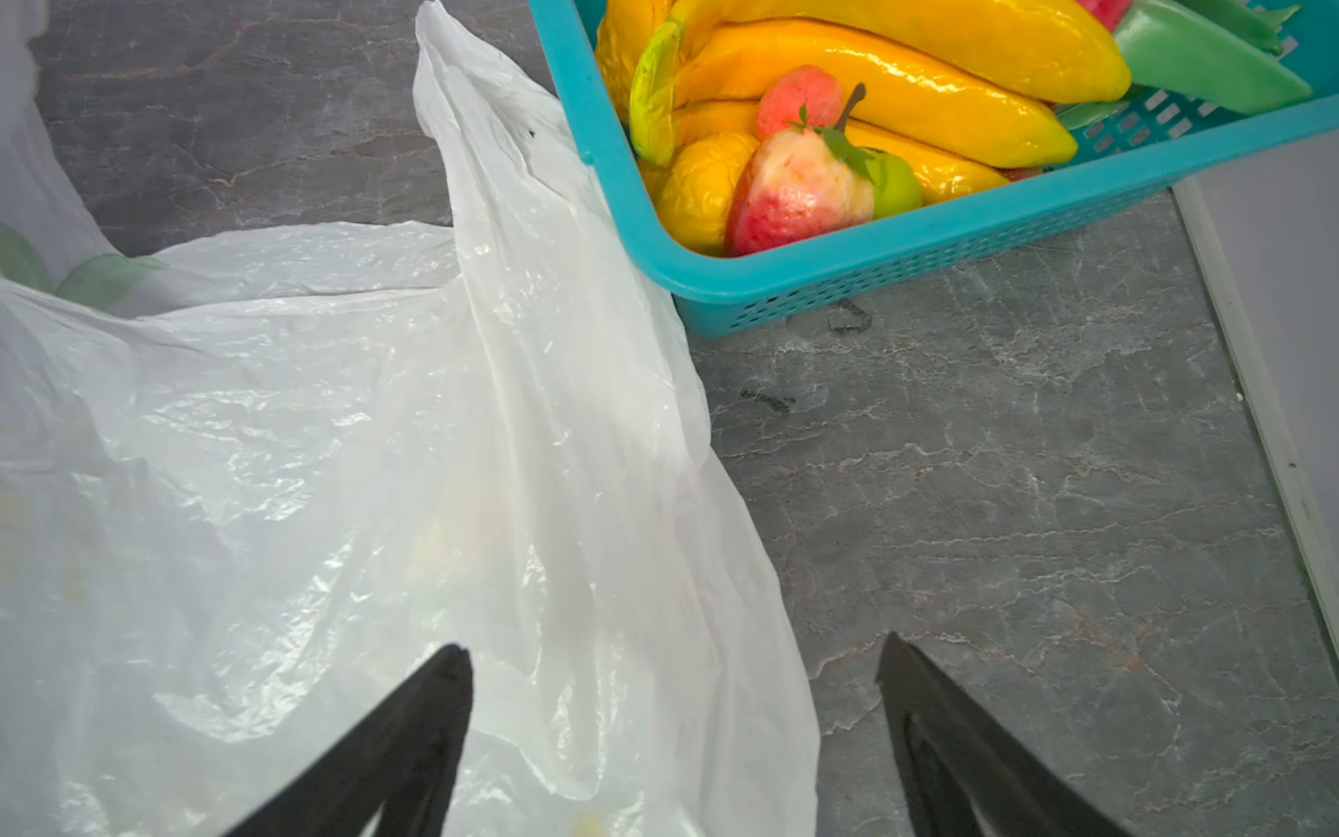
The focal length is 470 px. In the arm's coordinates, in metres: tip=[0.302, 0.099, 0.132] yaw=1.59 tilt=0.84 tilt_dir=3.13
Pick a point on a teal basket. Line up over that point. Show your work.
Teal basket: pixel (732, 294)
Going straight down, the gripper lands at: (661, 632)
Error right in the picture ≈ 0.020 m
Error up in the picture ≈ 0.094 m
Picture right, in the arm's axes = (cos(yaw), sin(yaw)) = (cos(1.59), sin(1.59)) = (-0.019, 1.000)
Picture up, in the arm's axes = (-sin(yaw), cos(yaw)) = (-1.000, -0.019)
Move = error right * picture right + error up * picture up = 0.020 * (-0.019, 1.000) + 0.094 * (-1.000, -0.019) = (-0.094, 0.018) m
New position = tip + move = (0.302, 0.099) + (-0.094, 0.018) = (0.208, 0.117) m
Length of the move = sqrt((-0.094)^2 + 0.018^2) = 0.096 m
Lined up before the move (within 0.02 m)? 0.096 >= 0.02, so no
